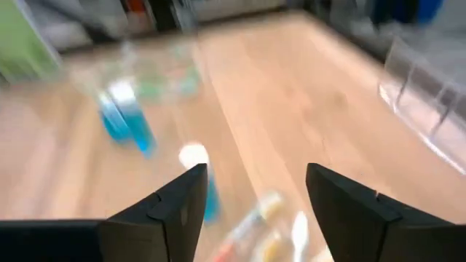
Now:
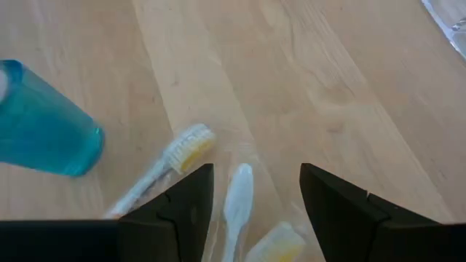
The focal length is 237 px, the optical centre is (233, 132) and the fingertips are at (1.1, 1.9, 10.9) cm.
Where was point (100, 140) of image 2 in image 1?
[219, 203]
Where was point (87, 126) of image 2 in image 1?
[216, 195]
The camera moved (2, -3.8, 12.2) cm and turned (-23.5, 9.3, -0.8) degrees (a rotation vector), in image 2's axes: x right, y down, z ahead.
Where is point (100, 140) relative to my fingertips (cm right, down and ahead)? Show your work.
In image 1: (219, 203)
Lens distortion: small
Corrected for the turn = (219, 203) rotated by (23.5, -9.3, 0.8) degrees = (180, 103)
Parallax in x = 180 − 100 = 80 px
Pixels from centre = 180 − 233 = -53 px
Depth = (focal length × move right − pixels from centre × move ahead) ÷ parallax = (237 × 2 − (-53) × 12.2) ÷ 80 = (474 − (-646.6)) ÷ 80 = 1120.6 ÷ 80 = 14.0 cm
Right of the camera = (x − centre x) × depth ÷ focal length = (100 − 233) × 14.0 ÷ 237 = -7.9 cm
Down from the camera = (y − centre y) × depth ÷ focal length = (140 − 132) × 14.0 ÷ 237 = 0.5 cm
Offset = (right, down, depth) − fingertips = (-7.9, 0.5, 14.0) − (1.1, 1.9, 10.9) = (-9.0, -1.4, 3.1) cm
Would closing now pinch that exact spot? no
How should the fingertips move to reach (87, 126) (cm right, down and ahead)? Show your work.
In image 1: (216, 195)
Lens distortion: small
Corrected for the turn = (216, 195) rotated by (23.5, -9.3, 0.8) degrees = (177, 96)
Parallax in x = 177 − 87 = 90 px
Pixels from centre = 177 − 233 = -56 px
Depth = (focal length × move right − pixels from centre × move ahead) ÷ parallax = (237 × 2 − (-56) × 12.2) ÷ 90 = (474 − (-683.2)) ÷ 90 = 1157.2 ÷ 90 = 12.9 cm
Right of the camera ≈ -8.1 cm
Down from the camera ≈ -0.3 cm
Offset = (right, down, depth) − fingertips = (-8.1, -0.3, 12.9) − (1.1, 1.9, 10.9) = (-9.2, -2.2, 2.0) cm
Would closing now pinch that exact spot? no
